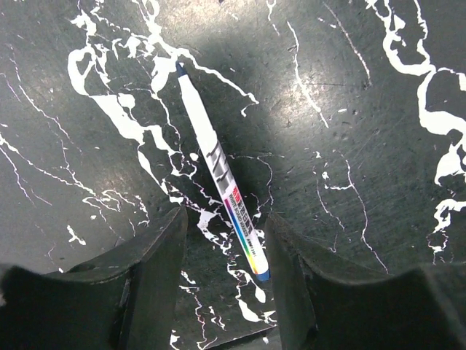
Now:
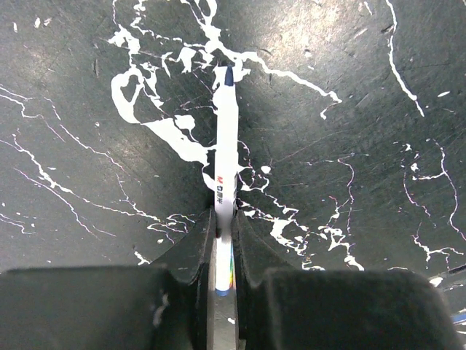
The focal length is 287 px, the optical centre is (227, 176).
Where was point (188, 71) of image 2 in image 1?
[133, 56]
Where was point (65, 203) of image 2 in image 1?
[10, 163]
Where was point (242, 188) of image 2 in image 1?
[172, 172]
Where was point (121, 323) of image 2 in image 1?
on the gripper
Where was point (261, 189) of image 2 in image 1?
[189, 176]
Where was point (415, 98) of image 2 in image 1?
[319, 110]
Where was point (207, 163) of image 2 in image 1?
[142, 142]
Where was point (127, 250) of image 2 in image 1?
[60, 223]
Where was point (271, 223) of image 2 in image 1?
[198, 214]
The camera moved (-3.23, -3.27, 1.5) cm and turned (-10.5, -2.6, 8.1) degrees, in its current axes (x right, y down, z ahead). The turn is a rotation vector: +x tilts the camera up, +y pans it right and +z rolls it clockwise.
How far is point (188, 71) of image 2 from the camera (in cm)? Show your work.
Same point in image 1: (133, 56)
Lens distortion: small
Corrected for the turn = (133, 56) rotated by (10.5, 2.6, -8.1) degrees = (118, 7)
Shift in x = 118 - 188 = -70 px
Pixels from centre = 118 - 227 = -109 px
Depth = (focal length * move right - pixels from centre * move ahead) / shift = (287 * (-3.23) - (-109) * 1.5) / (-70) = (-927.01 - (-163.5)) / (-70) = -763.51 / (-70) = 10.9 cm
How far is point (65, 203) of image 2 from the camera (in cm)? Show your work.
Same point in image 1: (10, 163)
Lens distortion: small
Corrected for the turn = (10, 163) rotated by (10.5, 2.6, -8.1) degrees = (23, 140)
Shift in y = 140 - 203 = -63 px
Pixels from centre = 140 - 176 = -36 px
Depth = (focal length * move down - pixels from centre * move ahead) / shift = (287 * (-3.27) - (-36) * 1.5) / (-63) = (-938.49 - (-54)) / (-63) = -884.49 / (-63) = 14.0 cm
